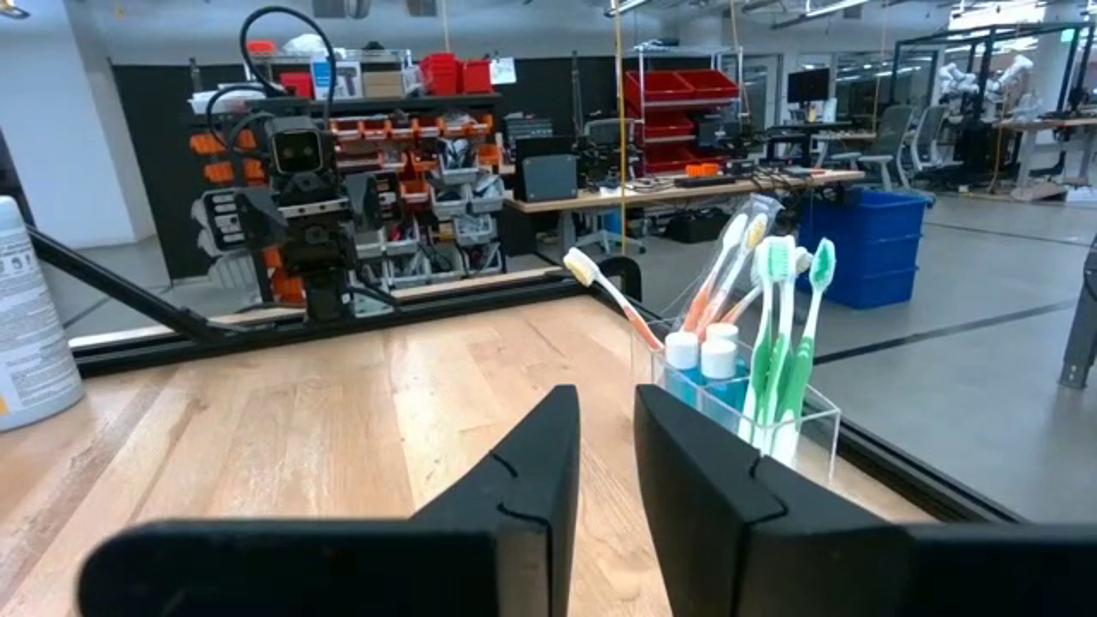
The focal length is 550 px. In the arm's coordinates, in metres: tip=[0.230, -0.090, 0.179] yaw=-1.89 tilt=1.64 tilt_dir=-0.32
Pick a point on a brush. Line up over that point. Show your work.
Brush: pixel (580, 264)
Spot straight below the gripper: below the image
Error right in the image ≈ 0.011 m
Error up in the image ≈ 0.351 m
Image right, in the arm's axes = (cos(yaw), sin(yaw)) = (cos(-1.89), sin(-1.89)) = (-0.314, -0.949)
Image up, in the arm's axes = (-sin(yaw), cos(yaw)) = (0.949, -0.314)
Move = error right × image right + error up × image up = 0.011 × (-0.314, -0.949) + 0.351 × (0.949, -0.314) = (0.330, -0.121) m
New position = tip + move = (0.230, -0.090) + (0.330, -0.121) = (0.560, -0.211) m
Length of the move = √(0.330² + (-0.121)²) = 0.351 m
Already lined up (within 0.02 m)? 0.351 ≥ 0.02, so no
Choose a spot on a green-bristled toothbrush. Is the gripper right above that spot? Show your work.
Green-bristled toothbrush: pixel (825, 264)
Spot straight below the gripper: below the image
Error right in the image ≈ 0.170 m
Error up in the image ≈ 0.259 m
Image right, in the arm's axes = (cos(yaw), sin(yaw)) = (cos(-1.89), sin(-1.89)) = (-0.314, -0.949)
Image up, in the arm's axes = (-sin(yaw), cos(yaw)) = (0.949, -0.314)
Move = error right × image right + error up × image up = 0.170 × (-0.314, -0.949) + 0.259 × (0.949, -0.314) = (0.192, -0.243) m
New position = tip + move = (0.230, -0.090) + (0.192, -0.243) = (0.422, -0.333) m
Length of the move = √(0.192² + (-0.243)²) = 0.310 m
Lined up (within 0.02 m)? 0.310 ≥ 0.02, so no
